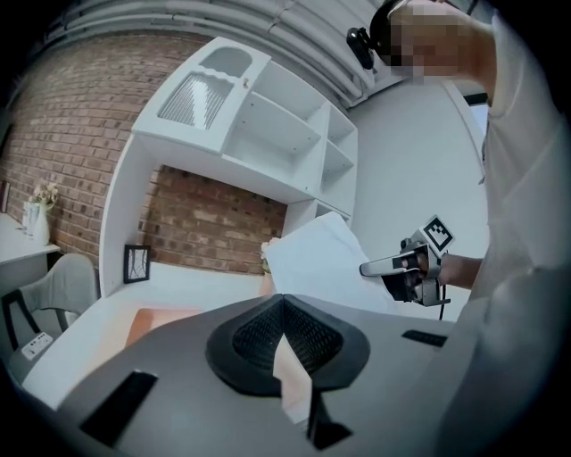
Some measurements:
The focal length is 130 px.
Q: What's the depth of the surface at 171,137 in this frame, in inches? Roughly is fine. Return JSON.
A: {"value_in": 11}
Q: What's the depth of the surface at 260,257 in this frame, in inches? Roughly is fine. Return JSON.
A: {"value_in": 31}
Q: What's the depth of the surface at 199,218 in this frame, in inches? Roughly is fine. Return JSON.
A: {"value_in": 24}
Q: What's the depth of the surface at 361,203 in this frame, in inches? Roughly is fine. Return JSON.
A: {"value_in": 40}
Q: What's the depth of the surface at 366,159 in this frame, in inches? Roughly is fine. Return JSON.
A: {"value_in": 40}
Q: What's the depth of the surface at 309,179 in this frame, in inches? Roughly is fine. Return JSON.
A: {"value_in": 25}
